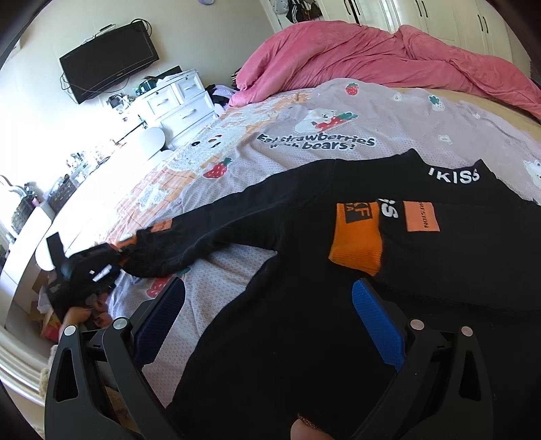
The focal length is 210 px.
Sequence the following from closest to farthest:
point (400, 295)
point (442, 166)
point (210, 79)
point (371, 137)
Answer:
point (400, 295), point (442, 166), point (371, 137), point (210, 79)

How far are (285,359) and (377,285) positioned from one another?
10.3 centimetres

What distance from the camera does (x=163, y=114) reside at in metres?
1.185

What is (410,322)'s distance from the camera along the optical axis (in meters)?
0.063

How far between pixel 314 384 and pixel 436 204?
0.764ft

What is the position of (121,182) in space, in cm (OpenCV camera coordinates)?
(-93.0, -25.3, 104.8)

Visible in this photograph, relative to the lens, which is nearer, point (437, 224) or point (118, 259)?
point (437, 224)

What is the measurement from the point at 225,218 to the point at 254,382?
0.712 ft

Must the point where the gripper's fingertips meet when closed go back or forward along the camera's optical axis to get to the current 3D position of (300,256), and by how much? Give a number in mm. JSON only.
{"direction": "forward", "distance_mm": 73}

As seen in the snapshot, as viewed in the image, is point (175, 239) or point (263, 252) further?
point (175, 239)

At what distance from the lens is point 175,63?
4.380ft

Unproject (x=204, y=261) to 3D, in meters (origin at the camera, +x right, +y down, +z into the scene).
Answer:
(-0.078, 0.047, 0.241)

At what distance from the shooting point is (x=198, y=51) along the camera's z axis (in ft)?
4.813

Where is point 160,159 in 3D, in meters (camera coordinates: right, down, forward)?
(-0.712, -0.408, 1.178)

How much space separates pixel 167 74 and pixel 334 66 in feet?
4.147

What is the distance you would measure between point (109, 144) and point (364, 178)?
5.336 feet

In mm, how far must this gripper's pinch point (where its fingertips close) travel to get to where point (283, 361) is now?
74

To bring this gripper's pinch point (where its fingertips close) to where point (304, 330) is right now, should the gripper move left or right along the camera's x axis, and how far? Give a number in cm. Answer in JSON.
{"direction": "right", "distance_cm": 2.8}

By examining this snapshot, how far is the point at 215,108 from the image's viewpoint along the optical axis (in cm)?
148.6

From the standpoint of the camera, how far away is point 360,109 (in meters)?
0.419

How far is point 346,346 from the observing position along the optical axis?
0.434 ft

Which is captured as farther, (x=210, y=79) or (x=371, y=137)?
(x=210, y=79)

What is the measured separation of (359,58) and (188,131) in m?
1.251

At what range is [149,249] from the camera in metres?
0.291

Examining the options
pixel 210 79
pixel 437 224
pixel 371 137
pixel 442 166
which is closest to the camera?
pixel 437 224

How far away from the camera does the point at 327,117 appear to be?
0.439 m

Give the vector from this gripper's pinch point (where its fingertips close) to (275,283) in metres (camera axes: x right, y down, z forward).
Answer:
(0.005, 0.021, 0.060)
